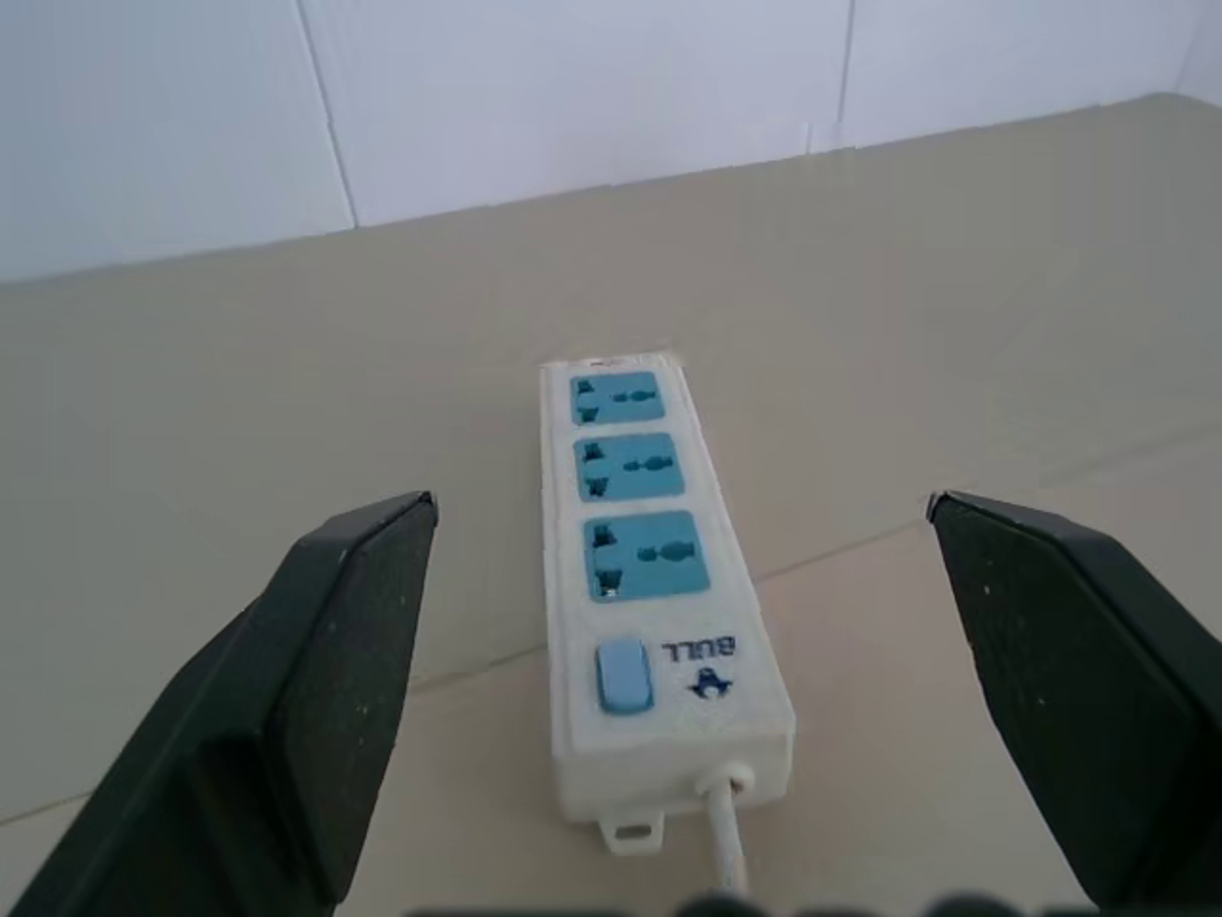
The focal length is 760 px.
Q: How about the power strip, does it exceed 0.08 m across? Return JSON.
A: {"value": false}
